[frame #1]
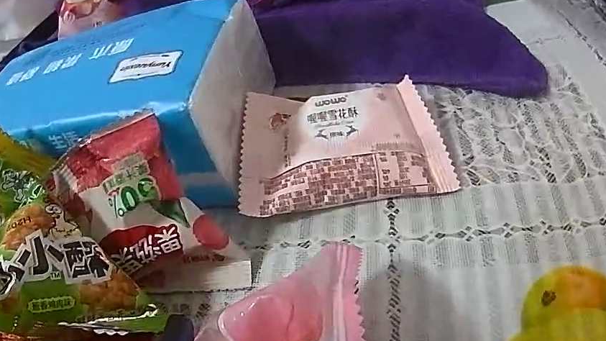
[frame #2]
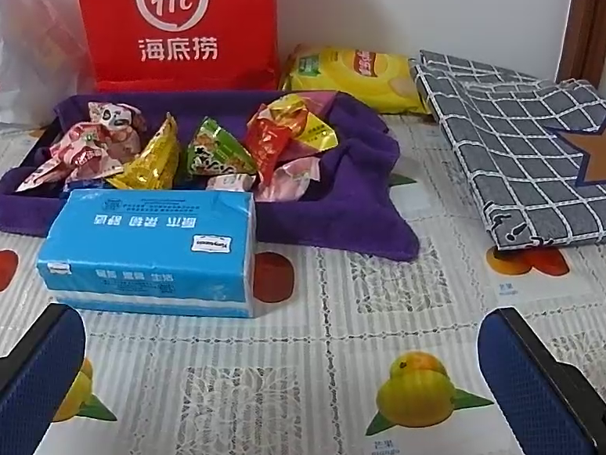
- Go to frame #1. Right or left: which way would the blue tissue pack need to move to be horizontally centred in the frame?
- right
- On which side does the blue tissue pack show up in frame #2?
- left
